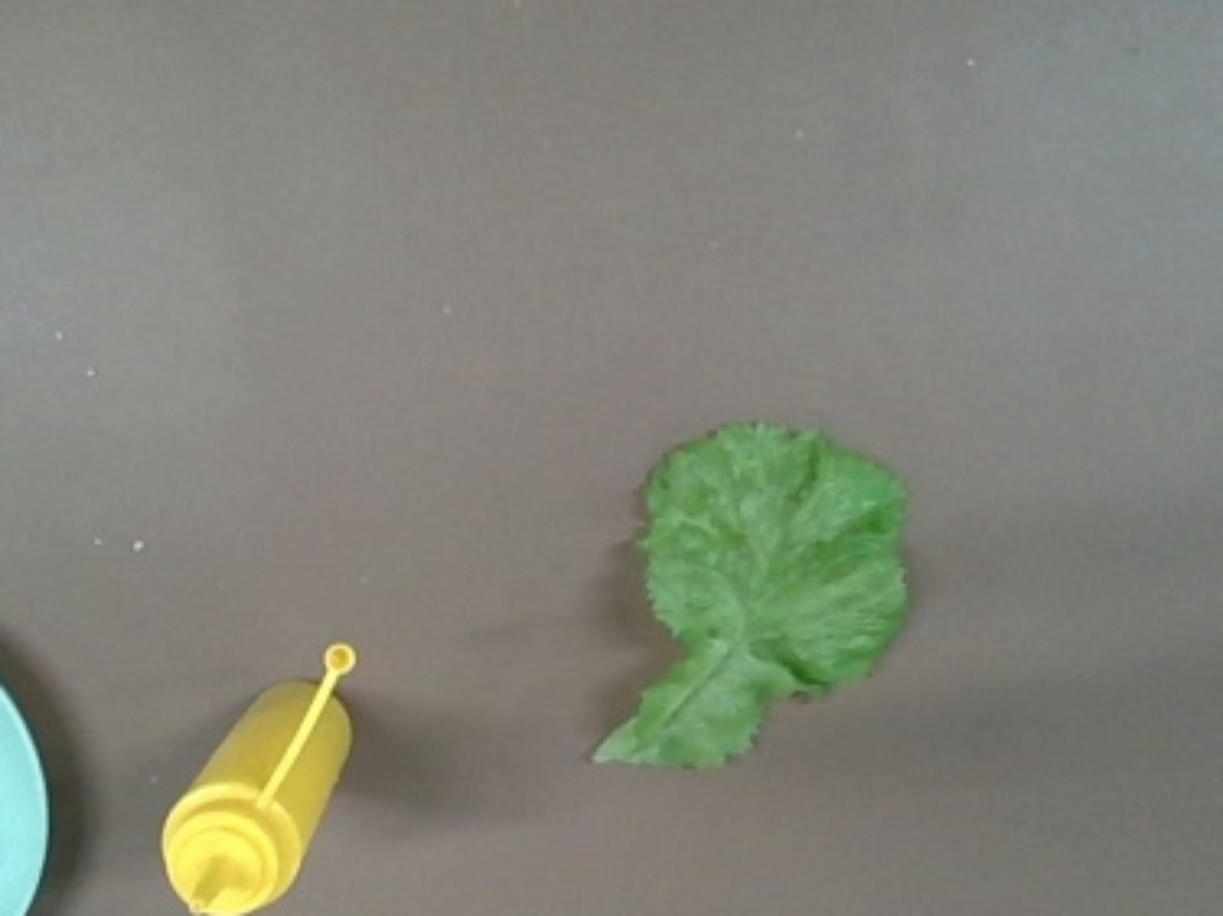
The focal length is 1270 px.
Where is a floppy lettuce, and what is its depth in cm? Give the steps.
Position in the image: (771, 542)
Edge pixels: (736, 754), (799, 431)
Size in the image = √((799 - 736)² + (754 - 431)²) = 329 px
Actual size ≈ 14.1 cm
Depth = focal length · actual size / size in the image = 1270 · 14.1 / 329 = 54.4 cm
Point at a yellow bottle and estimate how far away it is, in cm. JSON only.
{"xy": [242, 826], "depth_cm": 41.6}
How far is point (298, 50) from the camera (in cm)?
51.3
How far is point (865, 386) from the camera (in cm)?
53.0
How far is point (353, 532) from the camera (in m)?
0.548
